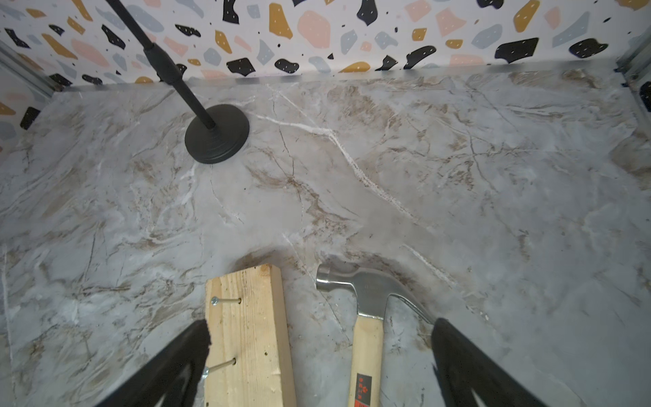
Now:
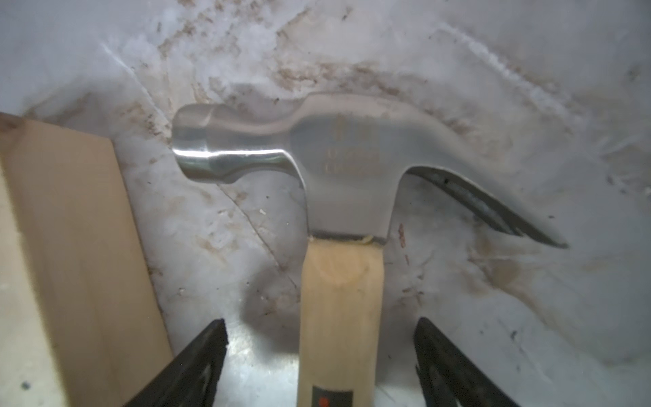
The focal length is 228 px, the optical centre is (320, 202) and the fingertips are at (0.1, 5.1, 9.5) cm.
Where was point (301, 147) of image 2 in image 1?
[356, 283]
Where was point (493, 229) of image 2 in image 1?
[426, 322]
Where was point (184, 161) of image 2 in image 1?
[319, 283]
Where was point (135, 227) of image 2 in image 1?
[284, 306]
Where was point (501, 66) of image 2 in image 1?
[424, 260]
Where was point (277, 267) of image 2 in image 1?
[341, 329]
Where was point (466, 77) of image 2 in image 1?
[412, 263]
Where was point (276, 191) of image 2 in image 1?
[342, 297]
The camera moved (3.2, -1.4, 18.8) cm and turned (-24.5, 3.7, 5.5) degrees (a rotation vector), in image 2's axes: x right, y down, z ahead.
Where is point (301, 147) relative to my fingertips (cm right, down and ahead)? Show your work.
Same point in image 1: (356, 283)
Lens distortion: small
With the camera's turn undone = (356, 283) rotated by (24.5, -3.7, -5.5) degrees = (342, 179)
Shift in x = 342 - 301 = 41 px
Pixels from centre = 342 - 320 = 22 px
Depth = (focal length * move right - pixels from centre * move ahead) / shift = (228 * 3.2 - 22 * 18.8) / 41 = (729.6 - 413.6) / 41 = 316 / 41 = 7.7 cm
Right of the camera ~ -0.6 cm
Down from the camera ~ -1.7 cm
From the fingertips = (right, down, depth) - fingertips = (-0.6, -1.7, 7.7) - (0.1, 5.1, 9.5) = (-0.7, -6.8, -1.8) cm
If I closed now, would that point be between the fingertips? no
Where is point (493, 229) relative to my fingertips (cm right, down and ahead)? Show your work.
Same point in image 1: (426, 322)
Lens distortion: small
With the camera's turn undone = (426, 322) rotated by (24.5, -3.7, -5.5) degrees = (404, 205)
Shift in x = 404 - 493 = -89 px
Pixels from centre = 404 - 320 = 84 px
Depth = (focal length * move right - pixels from centre * move ahead) / shift = (228 * 3.2 - 84 * 18.8) / (-89) = (729.6 - 1579.2) / (-89) = -849.6 / (-89) = 9.5 cm
Right of the camera = (x - centre x) * depth / focal length = (493 - 320) * 9.5 / 228 = 7.2 cm
Down from the camera = (y - centre y) * depth / focal length = (229 - 202) * 9.5 / 228 = 1.1 cm
From the fingertips = (right, down, depth) - fingertips = (7.2, 1.1, 9.5) - (0.1, 5.1, 9.5) = (7.1, -4.0, 0.0) cm
If I closed now, would that point be between the fingertips? no
